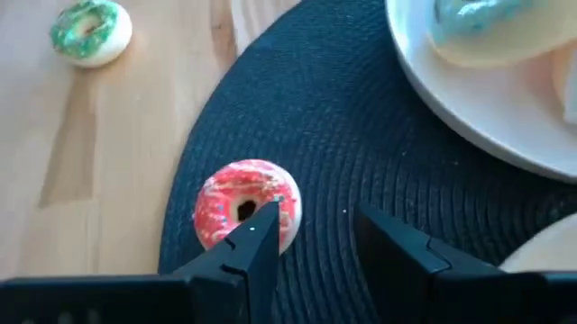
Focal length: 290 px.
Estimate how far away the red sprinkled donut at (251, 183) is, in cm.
13.0
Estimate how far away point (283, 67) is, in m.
0.178
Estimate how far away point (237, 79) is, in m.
0.179
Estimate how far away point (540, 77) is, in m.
0.139
